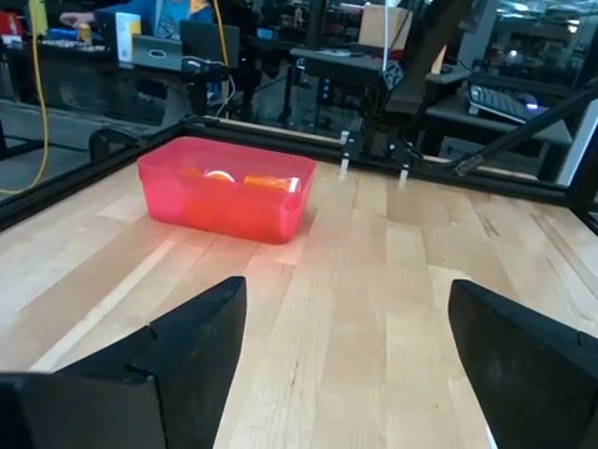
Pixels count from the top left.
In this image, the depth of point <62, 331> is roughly 296 mm.
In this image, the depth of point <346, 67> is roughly 1108 mm.
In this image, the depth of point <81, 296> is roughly 331 mm.
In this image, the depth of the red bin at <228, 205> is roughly 425 mm.
